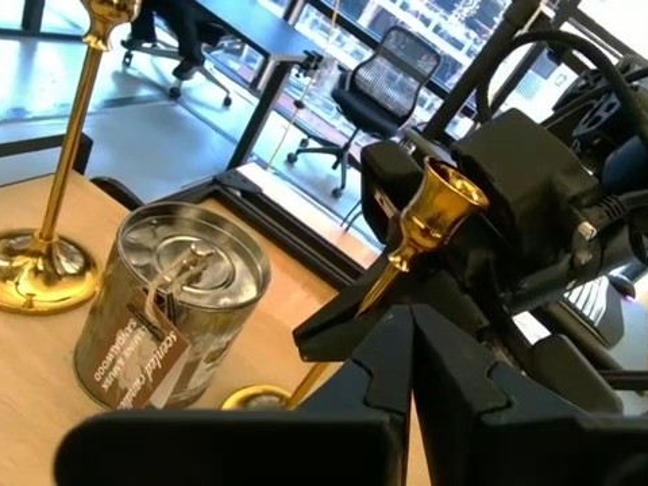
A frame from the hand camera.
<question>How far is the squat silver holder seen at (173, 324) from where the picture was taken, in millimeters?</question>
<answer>195 millimeters</answer>
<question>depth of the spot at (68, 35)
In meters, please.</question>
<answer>2.832 meters</answer>
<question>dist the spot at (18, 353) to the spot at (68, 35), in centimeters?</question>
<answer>323.3 centimeters</answer>
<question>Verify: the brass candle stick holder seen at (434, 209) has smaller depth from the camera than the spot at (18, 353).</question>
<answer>yes</answer>
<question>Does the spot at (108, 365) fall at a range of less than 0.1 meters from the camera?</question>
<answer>no</answer>
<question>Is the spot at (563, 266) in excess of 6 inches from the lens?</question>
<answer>yes</answer>
